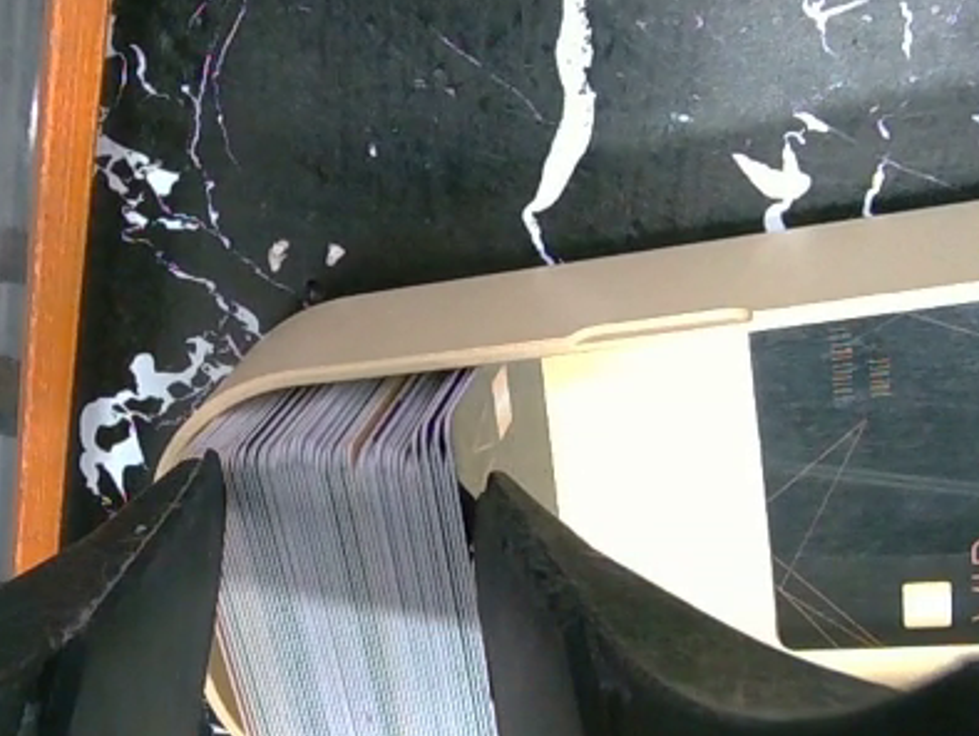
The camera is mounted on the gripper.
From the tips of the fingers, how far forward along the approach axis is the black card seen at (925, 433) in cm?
2.2 centimeters
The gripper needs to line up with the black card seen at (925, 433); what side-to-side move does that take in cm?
10.5 centimeters to the right
